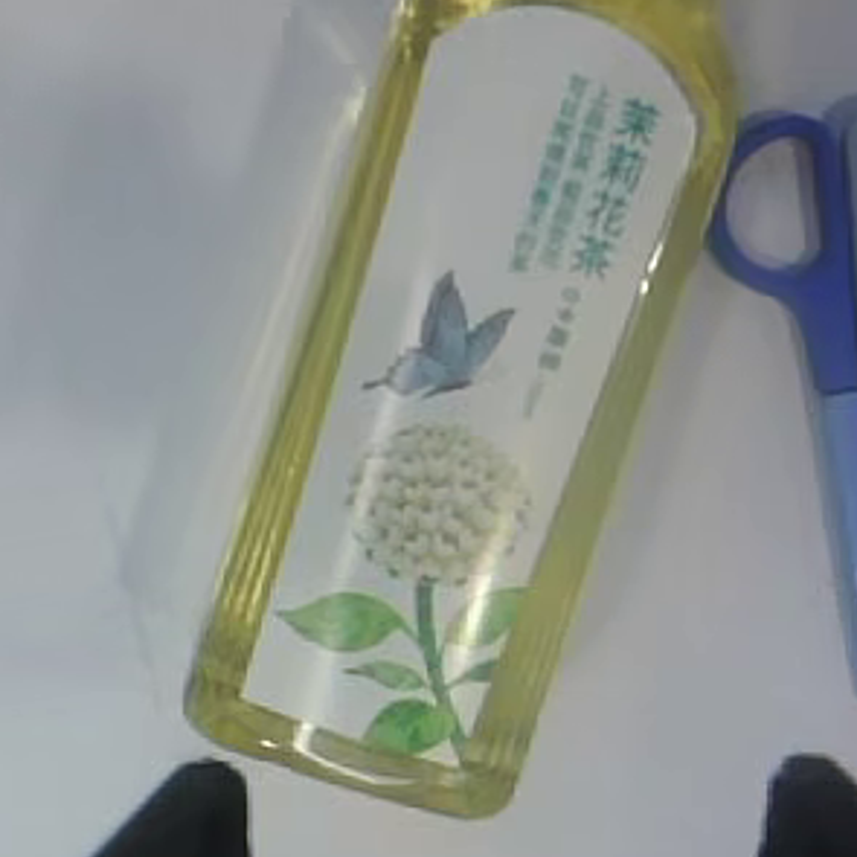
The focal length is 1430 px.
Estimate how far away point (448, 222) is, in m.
0.220
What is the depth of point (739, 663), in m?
0.293
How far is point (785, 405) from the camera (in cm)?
28.8
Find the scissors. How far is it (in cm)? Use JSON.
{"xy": [846, 294], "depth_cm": 28.0}
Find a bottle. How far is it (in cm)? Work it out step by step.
Pixel: (544, 137)
Opposite edges: (330, 239), (660, 342)
Size in the image = √((660 − 330)² + (342 − 239)²) = 346 px
True size ≈ 5.5 cm
Depth = focal length × true size / size in the image = 1430 × 5.5 / 346 = 22.7 cm
